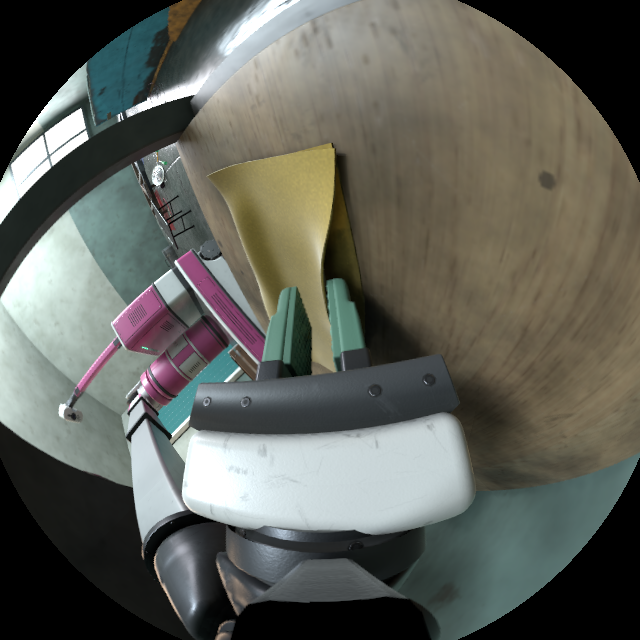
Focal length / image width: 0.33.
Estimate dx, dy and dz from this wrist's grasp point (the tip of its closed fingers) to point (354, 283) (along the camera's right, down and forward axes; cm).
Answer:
(2.2, -1.4, -0.6)

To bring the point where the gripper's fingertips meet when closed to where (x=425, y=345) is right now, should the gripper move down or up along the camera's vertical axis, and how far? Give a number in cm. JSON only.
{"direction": "down", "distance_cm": 2.4}

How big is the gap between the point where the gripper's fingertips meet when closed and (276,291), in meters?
0.075

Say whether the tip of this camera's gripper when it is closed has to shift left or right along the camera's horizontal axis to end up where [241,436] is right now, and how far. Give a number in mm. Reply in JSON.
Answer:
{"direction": "left", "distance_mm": 25}

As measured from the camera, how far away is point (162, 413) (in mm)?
2307

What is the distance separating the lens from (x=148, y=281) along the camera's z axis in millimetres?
2422

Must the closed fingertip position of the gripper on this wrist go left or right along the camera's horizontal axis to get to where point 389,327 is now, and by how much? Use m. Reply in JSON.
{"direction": "right", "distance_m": 0.046}

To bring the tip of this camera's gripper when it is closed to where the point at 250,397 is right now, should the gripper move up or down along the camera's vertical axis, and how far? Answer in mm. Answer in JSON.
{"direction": "down", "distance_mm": 35}

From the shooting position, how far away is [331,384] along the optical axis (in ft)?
0.212

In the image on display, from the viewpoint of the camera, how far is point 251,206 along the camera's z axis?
133mm

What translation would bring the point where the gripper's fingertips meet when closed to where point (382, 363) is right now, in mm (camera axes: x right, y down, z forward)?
(53, 45, 37)

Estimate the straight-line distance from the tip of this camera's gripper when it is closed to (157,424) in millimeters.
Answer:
485

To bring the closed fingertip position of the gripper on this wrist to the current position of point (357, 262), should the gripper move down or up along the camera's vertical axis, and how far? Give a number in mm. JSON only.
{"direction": "up", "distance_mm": 23}

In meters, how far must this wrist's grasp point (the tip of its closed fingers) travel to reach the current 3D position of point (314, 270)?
0.027

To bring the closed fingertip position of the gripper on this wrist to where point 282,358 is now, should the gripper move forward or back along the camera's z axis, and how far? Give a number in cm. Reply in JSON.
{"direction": "back", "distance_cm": 4.7}

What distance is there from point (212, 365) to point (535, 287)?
3285mm

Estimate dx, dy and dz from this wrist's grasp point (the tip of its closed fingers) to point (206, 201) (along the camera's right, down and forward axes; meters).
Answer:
(-0.125, -0.124, 0.053)

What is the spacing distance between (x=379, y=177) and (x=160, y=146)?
23.9cm

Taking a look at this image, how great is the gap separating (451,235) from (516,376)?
8.7 centimetres

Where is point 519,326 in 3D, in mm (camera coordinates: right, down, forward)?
(89, 3, 64)
